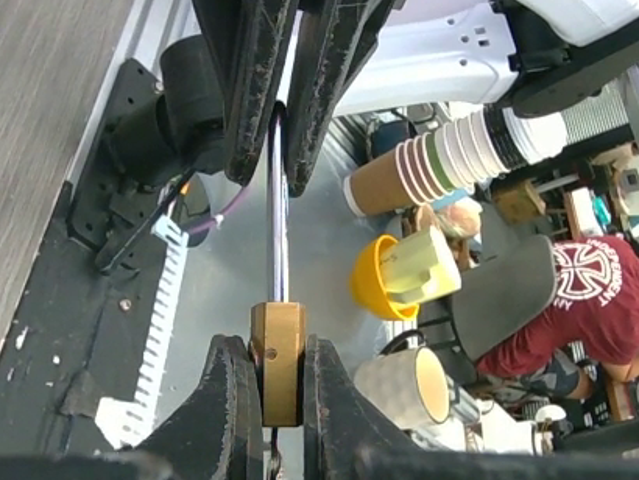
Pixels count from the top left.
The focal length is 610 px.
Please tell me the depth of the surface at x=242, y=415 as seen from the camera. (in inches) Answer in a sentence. Looking through the camera, the surface at x=242, y=415 is about 3.5 inches away.
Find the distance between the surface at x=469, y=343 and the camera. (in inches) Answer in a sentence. The surface at x=469, y=343 appears at a camera distance of 89.3 inches.
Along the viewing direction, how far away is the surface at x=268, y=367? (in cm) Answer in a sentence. The camera sees the surface at x=268, y=367 at a depth of 12.1 centimetres.
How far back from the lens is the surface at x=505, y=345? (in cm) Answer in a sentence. The depth of the surface at x=505, y=345 is 221.6 centimetres.
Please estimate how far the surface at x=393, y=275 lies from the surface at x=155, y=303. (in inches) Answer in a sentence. The Euclidean distance from the surface at x=393, y=275 to the surface at x=155, y=303 measures 12.9 inches.
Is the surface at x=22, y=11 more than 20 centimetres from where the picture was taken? yes
